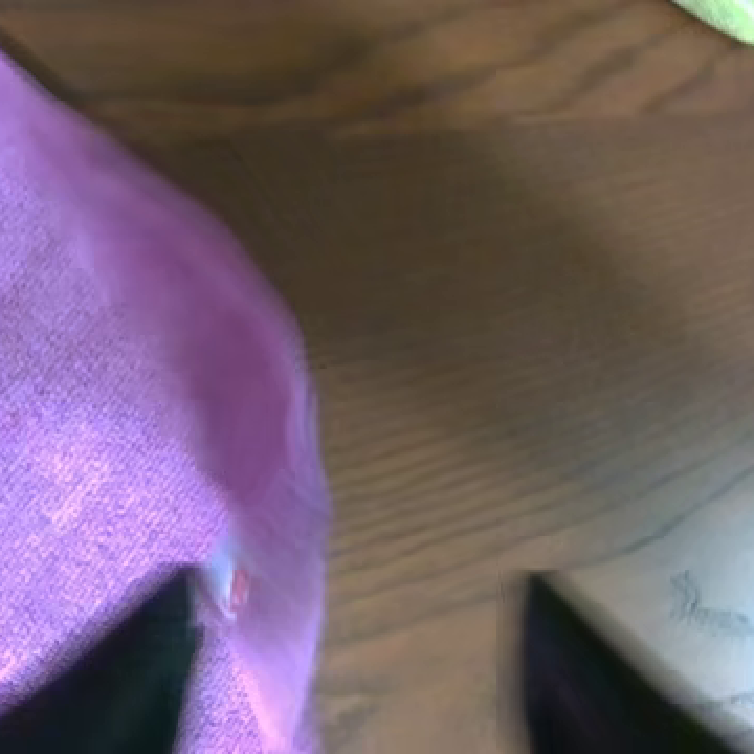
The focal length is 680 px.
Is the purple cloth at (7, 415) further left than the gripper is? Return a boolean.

True

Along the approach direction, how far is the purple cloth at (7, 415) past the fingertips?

9.3 centimetres

